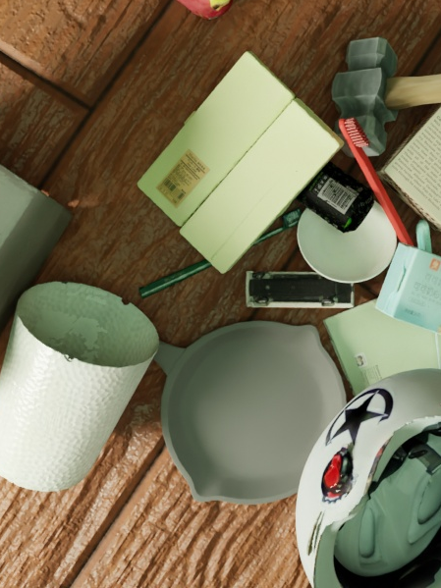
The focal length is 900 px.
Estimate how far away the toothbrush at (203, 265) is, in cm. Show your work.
Opposite edges: (139, 295), (302, 214)
Physical size across the view ≈ 19.0 cm
Size in pixels = √((302 - 139)² + (295 - 214)²) = 182 px
Depth = focal length × physical size / size in pixels = 900 × 19.0 / 182 = 94.0 cm
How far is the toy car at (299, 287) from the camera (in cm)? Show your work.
Opposite edges: (245, 289), (354, 290)
Physical size across the view ≈ 11.4 cm
Size in pixels = √((354 - 245)² + (290 - 289)²) = 109 px
Depth = focal length × physical size / size in pixels = 900 × 11.4 / 109 = 94.1 cm
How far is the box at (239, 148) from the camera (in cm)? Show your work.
Opposite edges: (302, 102), (179, 233)
Physical size across the view ≈ 17.9 cm
Size in pixels = √((302 - 179)² + (233 - 102)²) = 180 px
Depth = focal length × physical size / size in pixels = 900 × 17.9 / 180 = 89.5 cm
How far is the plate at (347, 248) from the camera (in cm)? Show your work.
Opposite edges: (297, 241), (398, 241)
Physical size across the view ≈ 10.6 cm
Size in pixels = 398 - 297 = 101 px
Depth = focal length × physical size / size in pixels = 900 × 10.6 / 101 = 94.5 cm
